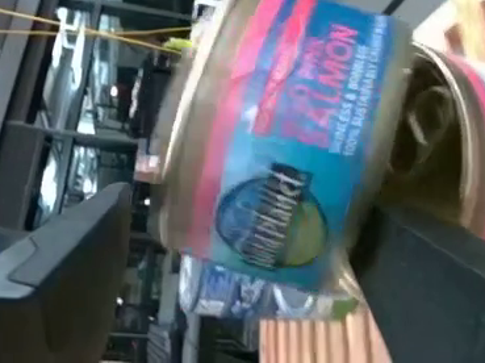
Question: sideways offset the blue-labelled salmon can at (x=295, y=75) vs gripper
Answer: right 0.9 cm

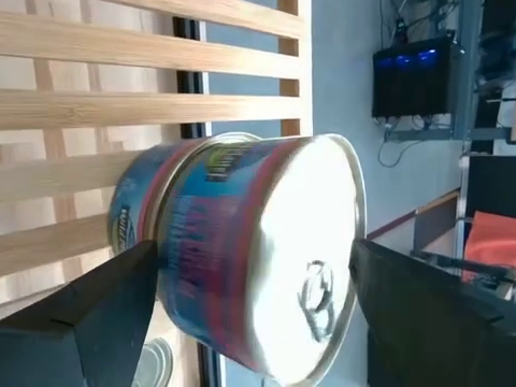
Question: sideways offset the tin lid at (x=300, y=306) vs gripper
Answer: right 1.3 cm

